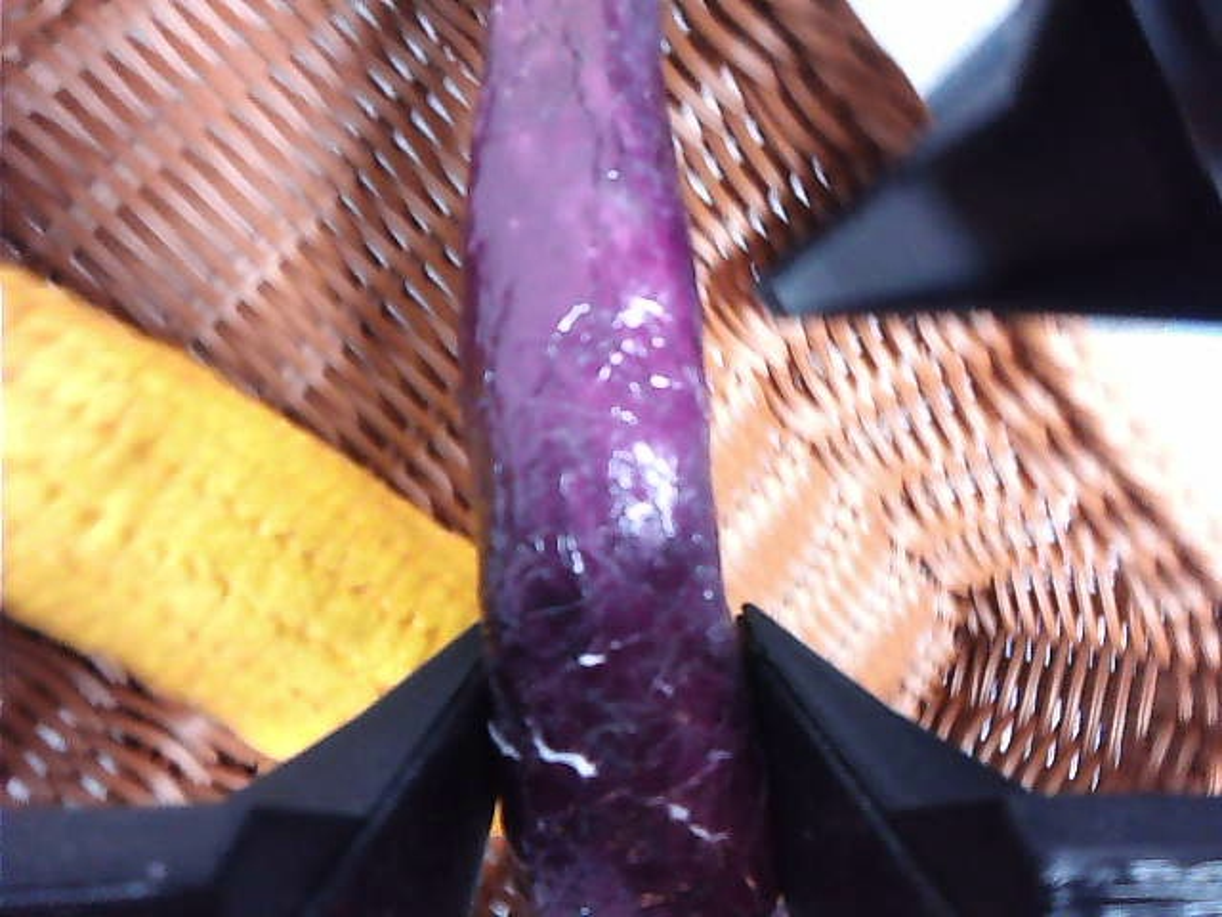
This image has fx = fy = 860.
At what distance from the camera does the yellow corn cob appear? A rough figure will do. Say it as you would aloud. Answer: one hundred sixty millimetres
